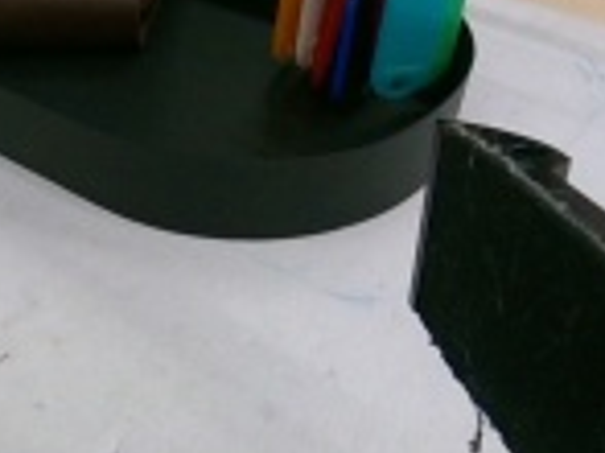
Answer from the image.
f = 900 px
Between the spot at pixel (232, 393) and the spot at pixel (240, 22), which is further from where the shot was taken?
spot at pixel (240, 22)
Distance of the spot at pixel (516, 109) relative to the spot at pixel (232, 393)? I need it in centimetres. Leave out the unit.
16.8
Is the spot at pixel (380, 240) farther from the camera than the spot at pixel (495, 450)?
yes
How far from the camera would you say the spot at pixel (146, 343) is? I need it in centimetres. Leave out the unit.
23.6
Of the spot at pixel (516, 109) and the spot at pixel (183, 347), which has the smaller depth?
spot at pixel (183, 347)
